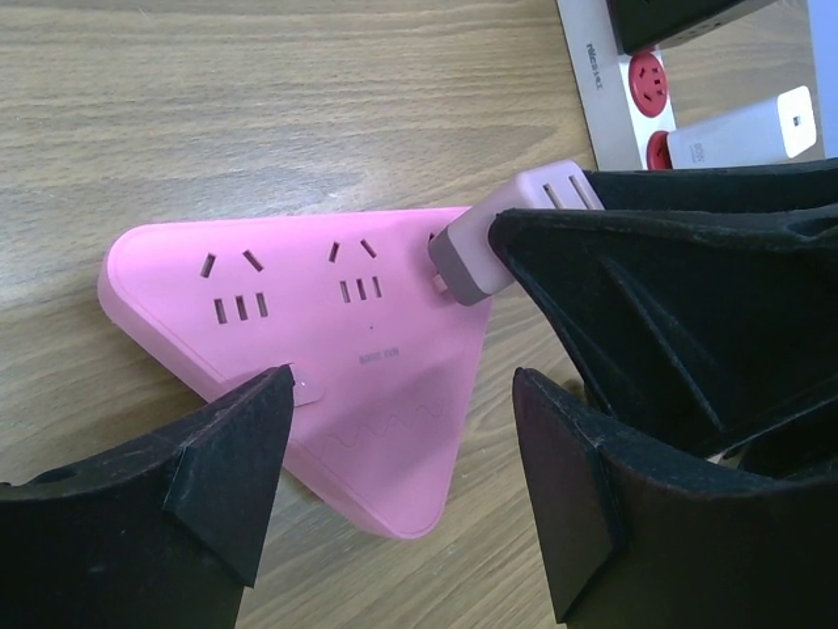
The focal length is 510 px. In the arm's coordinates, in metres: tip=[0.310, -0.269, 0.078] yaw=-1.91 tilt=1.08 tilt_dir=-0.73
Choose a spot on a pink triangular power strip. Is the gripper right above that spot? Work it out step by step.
Pink triangular power strip: at (330, 295)
Spot straight below the gripper: (357, 375)
Gap right in the image ≈ -0.009 m
Gap up in the image ≈ 0.026 m
Image right, in the arm's axes = (cos(yaw), sin(yaw)) = (cos(-1.91), sin(-1.91)) = (-0.333, -0.943)
Image up, in the arm's axes = (-sin(yaw), cos(yaw)) = (0.943, -0.333)
Move = gap right × image right + gap up × image up = -0.009 × (-0.333, -0.943) + 0.026 × (0.943, -0.333) = (0.028, 0.000) m
Target = tip + move = (0.310, -0.269) + (0.028, 0.000) = (0.338, -0.269) m
Length of the move = √(0.028² + 0.000²) = 0.028 m
Lined up (within 0.02 m)? 0.028 ≥ 0.02, so no
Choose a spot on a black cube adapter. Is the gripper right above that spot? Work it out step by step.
Black cube adapter: at (647, 25)
Spot straight below the gripper: (357, 375)
Gap right in the image ≈ 0.150 m
Gap up in the image ≈ 0.167 m
Image right, in the arm's axes = (cos(yaw), sin(yaw)) = (cos(-1.91), sin(-1.91)) = (-0.333, -0.943)
Image up, in the arm's axes = (-sin(yaw), cos(yaw)) = (0.943, -0.333)
Move = gap right × image right + gap up × image up = 0.150 × (-0.333, -0.943) + 0.167 × (0.943, -0.333) = (0.108, -0.197) m
Target = tip + move = (0.310, -0.269) + (0.108, -0.197) = (0.418, -0.466) m
Length of the move = √(0.108² + (-0.197)²) = 0.225 m
Lined up (within 0.02 m)? 0.225 ≥ 0.02, so no
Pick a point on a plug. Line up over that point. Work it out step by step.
Plug: at (473, 274)
Spot straight below the gripper: (357, 375)
Gap right in the image ≈ 0.023 m
Gap up in the image ≈ 0.031 m
Image right, in the arm's axes = (cos(yaw), sin(yaw)) = (cos(-1.91), sin(-1.91)) = (-0.333, -0.943)
Image up, in the arm's axes = (-sin(yaw), cos(yaw)) = (0.943, -0.333)
Move = gap right × image right + gap up × image up = 0.023 × (-0.333, -0.943) + 0.031 × (0.943, -0.333) = (0.022, -0.032) m
Target = tip + move = (0.310, -0.269) + (0.022, -0.032) = (0.332, -0.301) m
Length of the move = √(0.022² + (-0.032)²) = 0.039 m
Lined up before the move (within 0.02 m)? 0.039 ≥ 0.02, so no
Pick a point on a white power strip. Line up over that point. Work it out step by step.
White power strip: at (621, 130)
Spot straight below the gripper: (357, 375)
Gap right in the image ≈ 0.174 m
Gap up in the image ≈ 0.132 m
Image right, in the arm's axes = (cos(yaw), sin(yaw)) = (cos(-1.91), sin(-1.91)) = (-0.333, -0.943)
Image up, in the arm's axes = (-sin(yaw), cos(yaw)) = (0.943, -0.333)
Move = gap right × image right + gap up × image up = 0.174 × (-0.333, -0.943) + 0.132 × (0.943, -0.333) = (0.067, -0.208) m
Target = tip + move = (0.310, -0.269) + (0.067, -0.208) = (0.377, -0.477) m
Length of the move = √(0.067² + (-0.208)²) = 0.219 m
Lined up before the move (within 0.02 m)? 0.219 ≥ 0.02, so no
